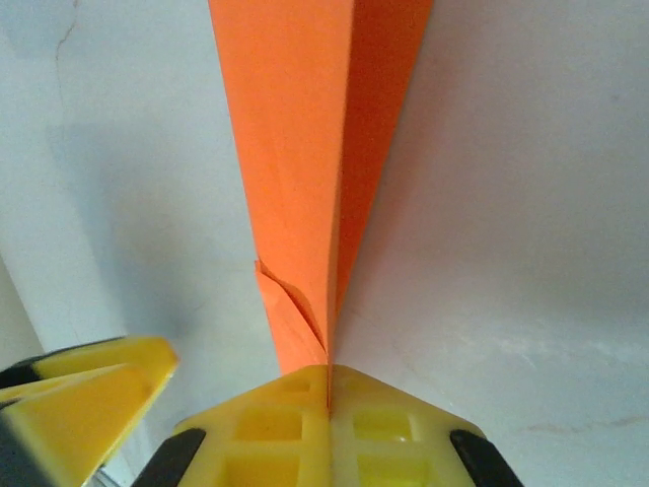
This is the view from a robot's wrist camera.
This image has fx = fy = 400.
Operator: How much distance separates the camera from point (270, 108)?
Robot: 13.3 cm
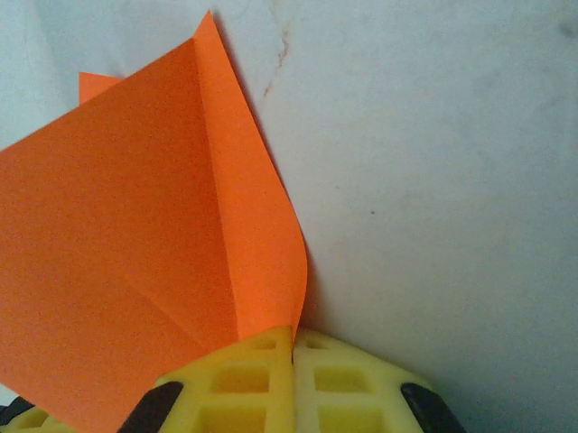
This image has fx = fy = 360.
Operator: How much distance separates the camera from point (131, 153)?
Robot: 9.0 cm
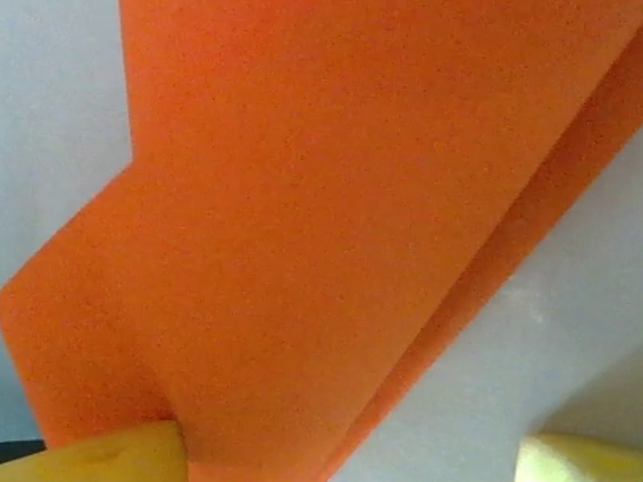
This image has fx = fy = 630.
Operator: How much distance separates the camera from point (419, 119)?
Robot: 6.9 cm
